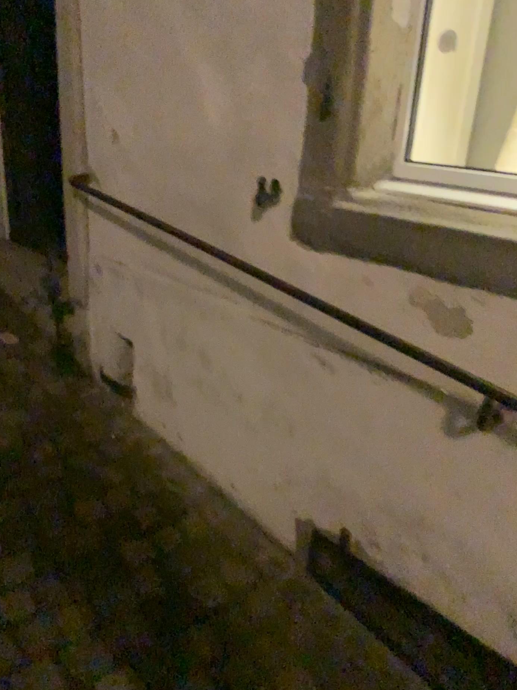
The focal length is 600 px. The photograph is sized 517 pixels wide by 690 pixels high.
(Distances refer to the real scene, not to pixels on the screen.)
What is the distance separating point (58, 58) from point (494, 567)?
2.08 metres

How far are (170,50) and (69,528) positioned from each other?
1.36m

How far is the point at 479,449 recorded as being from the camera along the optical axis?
1.20 meters

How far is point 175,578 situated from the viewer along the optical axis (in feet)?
5.18

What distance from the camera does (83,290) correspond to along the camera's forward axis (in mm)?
2328

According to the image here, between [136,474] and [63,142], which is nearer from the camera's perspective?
[136,474]

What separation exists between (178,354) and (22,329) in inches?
33.3

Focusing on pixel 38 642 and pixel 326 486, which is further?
pixel 326 486

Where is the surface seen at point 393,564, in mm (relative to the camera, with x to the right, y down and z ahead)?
(322, 524, 1442)

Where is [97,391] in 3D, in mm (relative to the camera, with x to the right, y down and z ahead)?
(-613, 176, 2283)

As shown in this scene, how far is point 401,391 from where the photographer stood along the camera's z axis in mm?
1325

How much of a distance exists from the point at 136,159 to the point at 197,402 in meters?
0.79

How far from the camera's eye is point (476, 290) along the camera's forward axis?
116 centimetres

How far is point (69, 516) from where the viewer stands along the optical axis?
172 cm

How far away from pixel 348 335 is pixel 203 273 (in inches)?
21.7

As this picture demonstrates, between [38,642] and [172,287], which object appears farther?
[172,287]

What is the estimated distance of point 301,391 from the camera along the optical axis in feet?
5.07

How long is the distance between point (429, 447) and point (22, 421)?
1394 millimetres

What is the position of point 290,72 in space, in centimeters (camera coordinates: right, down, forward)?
(7, -64, 139)

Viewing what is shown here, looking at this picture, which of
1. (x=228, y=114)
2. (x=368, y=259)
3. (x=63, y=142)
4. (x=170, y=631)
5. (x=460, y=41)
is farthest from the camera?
(x=63, y=142)

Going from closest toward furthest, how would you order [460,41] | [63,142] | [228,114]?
1. [228,114]
2. [460,41]
3. [63,142]

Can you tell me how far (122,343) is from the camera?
215 centimetres

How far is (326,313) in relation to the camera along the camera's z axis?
1.44 m
